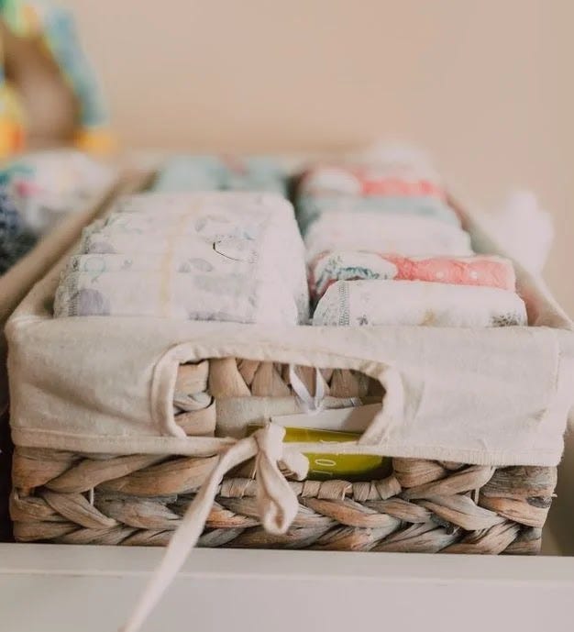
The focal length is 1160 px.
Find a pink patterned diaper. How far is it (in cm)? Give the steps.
Location: (408, 269)
Opposite edges: (309, 269), (513, 271)
Span in the image = √((513 - 309)² + (271 - 269)²) = 204 px
Physical span ≈ 10.4 cm
Distance from the camera = focal length · physical span / span in the image = 1160 · 10.4 / 204 = 59.1 cm
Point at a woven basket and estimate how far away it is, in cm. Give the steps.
Location: (322, 505)
Opposite edges: (14, 476), (549, 502)
Span in the image = √((549 - 14)² + (502 - 476)²) = 536 px
Physical span ≈ 24.7 cm
Distance from the camera = focal length · physical span / span in the image = 1160 · 24.7 / 536 = 53.5 cm
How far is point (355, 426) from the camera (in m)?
0.53
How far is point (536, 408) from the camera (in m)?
0.52
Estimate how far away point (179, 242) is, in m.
0.56
